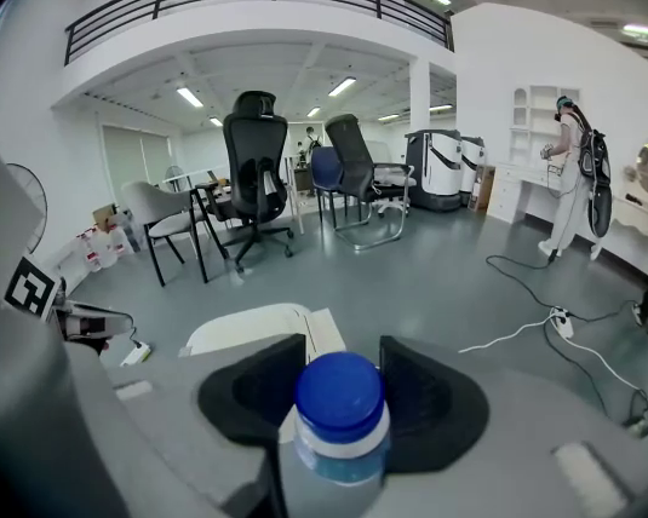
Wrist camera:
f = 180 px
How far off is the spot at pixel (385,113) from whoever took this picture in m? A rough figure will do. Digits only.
4.8
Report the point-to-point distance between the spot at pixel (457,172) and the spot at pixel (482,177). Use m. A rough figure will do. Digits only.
0.4
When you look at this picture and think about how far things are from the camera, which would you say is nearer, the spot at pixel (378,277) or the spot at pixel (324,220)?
spot at pixel (378,277)
